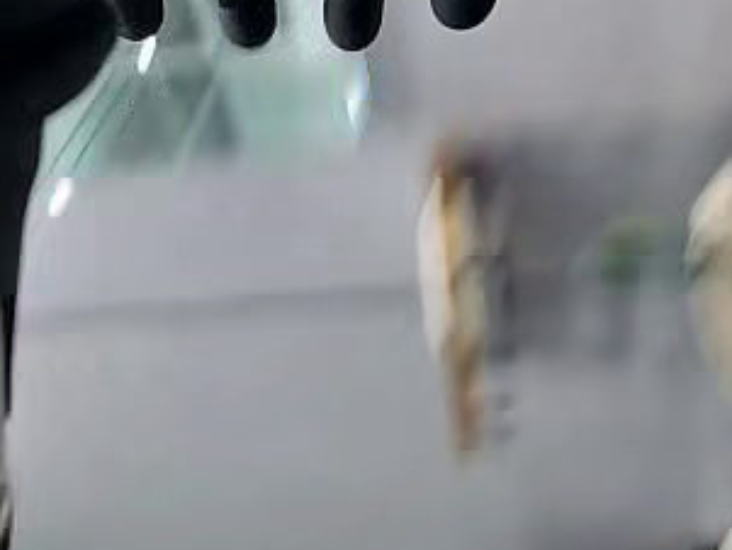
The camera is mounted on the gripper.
Give me the depth of the point at [657, 42].

58.4 centimeters

Camera-to-point at [565, 453] range?

90.6 centimeters

How far is the point at [227, 514] from where the picture was taken?

107.9 centimeters

Let me know whether the point at [200, 509] is farther from the camera than 160 centimeters. Return a boolean.

False

How far does the point at [76, 339] sit from the point at [200, 509]?

33.7 centimeters

Say the depth of the point at [258, 436].

95.5 centimeters

Give the depth of the point at [176, 310] relative to the camera.

82.9 centimeters

From where this photo was taken, how far away is the point at [76, 339]?

88.0 centimeters

